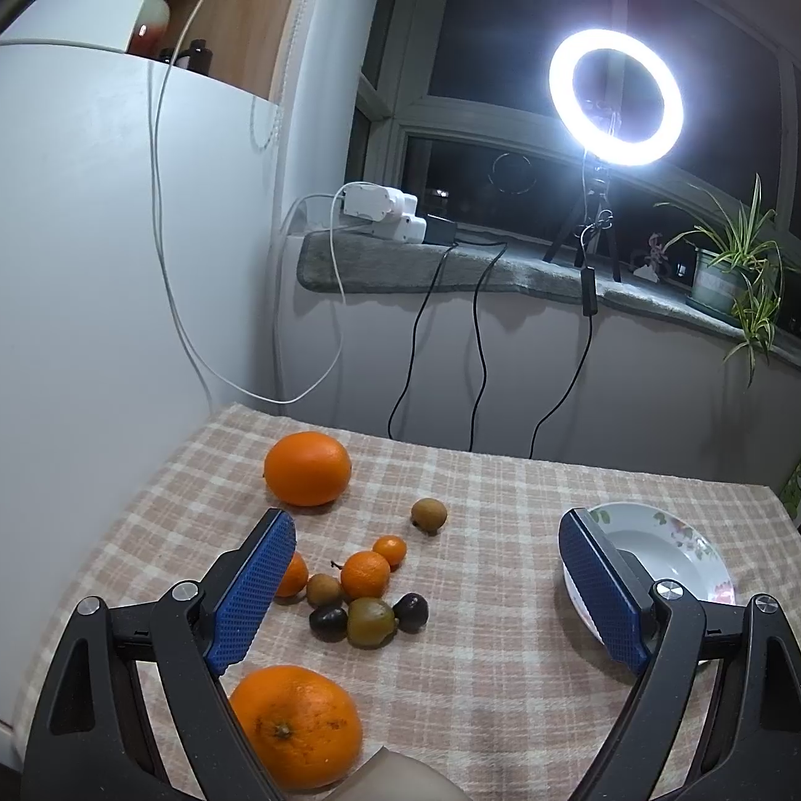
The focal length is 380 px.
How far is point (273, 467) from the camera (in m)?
0.295
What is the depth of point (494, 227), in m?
1.171
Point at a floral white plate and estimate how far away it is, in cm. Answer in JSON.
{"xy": [662, 540], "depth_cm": 30.1}
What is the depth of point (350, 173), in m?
0.958
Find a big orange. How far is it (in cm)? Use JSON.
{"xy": [309, 468], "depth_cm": 29.7}
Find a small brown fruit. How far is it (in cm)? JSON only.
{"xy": [429, 512], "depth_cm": 30.9}
